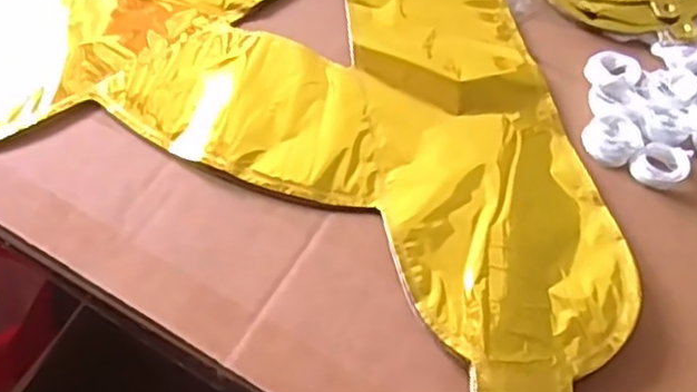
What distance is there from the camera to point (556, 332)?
1.094 ft

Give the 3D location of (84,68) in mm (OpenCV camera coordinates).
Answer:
(-147, -71, 404)

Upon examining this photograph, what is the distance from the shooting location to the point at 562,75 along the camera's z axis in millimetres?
443

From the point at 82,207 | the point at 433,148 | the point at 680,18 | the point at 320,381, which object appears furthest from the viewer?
the point at 680,18

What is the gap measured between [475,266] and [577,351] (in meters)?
0.06

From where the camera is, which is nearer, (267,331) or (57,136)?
(267,331)

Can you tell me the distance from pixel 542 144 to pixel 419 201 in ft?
0.26

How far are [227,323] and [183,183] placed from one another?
3.10 inches

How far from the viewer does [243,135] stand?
0.38 meters

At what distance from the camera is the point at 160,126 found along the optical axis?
37.8 centimetres

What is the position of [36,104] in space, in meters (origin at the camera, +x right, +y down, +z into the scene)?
(-0.166, -0.049, 0.386)

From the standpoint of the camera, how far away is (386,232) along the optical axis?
361 mm

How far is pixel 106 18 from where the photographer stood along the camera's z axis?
427 millimetres

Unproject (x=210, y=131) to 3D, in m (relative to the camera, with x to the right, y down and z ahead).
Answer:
(-0.071, -0.033, 0.379)

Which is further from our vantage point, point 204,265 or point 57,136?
point 57,136

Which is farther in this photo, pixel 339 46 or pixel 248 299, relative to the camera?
pixel 339 46

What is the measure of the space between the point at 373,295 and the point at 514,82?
15.4 cm

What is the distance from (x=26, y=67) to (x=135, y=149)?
0.09m

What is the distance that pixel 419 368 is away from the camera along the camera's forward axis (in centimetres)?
32.7

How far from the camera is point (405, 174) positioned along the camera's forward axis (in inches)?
15.02

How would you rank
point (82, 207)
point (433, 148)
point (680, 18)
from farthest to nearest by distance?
point (680, 18) → point (433, 148) → point (82, 207)

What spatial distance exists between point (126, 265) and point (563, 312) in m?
0.20

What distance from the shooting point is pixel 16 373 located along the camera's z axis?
760mm
